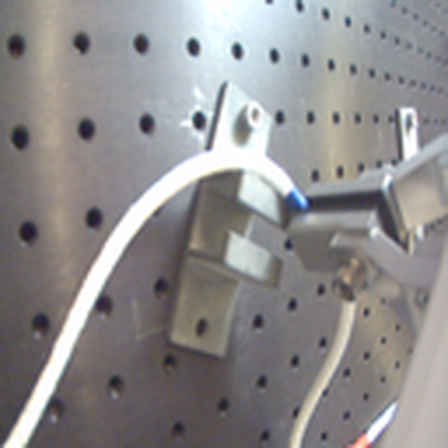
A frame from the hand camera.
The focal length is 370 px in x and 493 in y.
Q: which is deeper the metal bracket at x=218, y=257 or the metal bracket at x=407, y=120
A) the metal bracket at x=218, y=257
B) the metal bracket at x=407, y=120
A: B) the metal bracket at x=407, y=120
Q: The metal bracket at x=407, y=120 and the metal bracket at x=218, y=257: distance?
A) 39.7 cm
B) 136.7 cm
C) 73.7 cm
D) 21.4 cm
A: D) 21.4 cm
